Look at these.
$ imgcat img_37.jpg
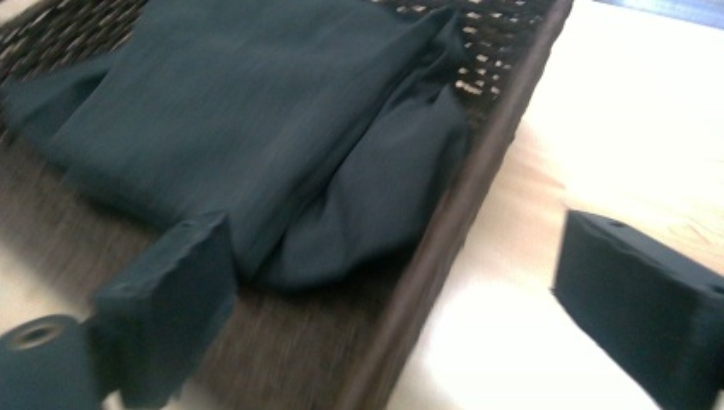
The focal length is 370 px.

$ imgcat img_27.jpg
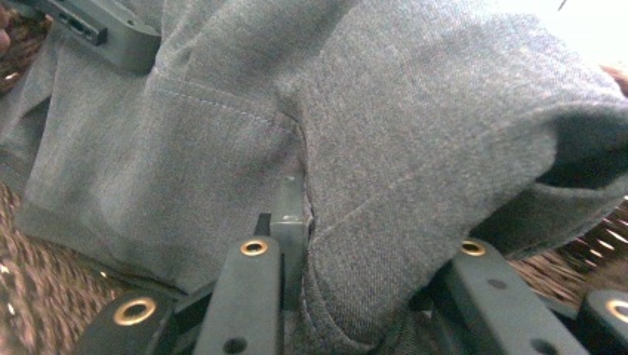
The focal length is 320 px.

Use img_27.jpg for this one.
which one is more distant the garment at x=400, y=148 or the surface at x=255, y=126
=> The surface at x=255, y=126, I'd say.
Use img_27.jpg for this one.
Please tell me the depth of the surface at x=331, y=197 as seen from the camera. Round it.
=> It's roughly 0.08 m from the lens.
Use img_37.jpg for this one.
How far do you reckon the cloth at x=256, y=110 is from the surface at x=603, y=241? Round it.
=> 0.22 m or so.
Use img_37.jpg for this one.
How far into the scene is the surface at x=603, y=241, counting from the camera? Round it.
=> Looks like 0.08 m.
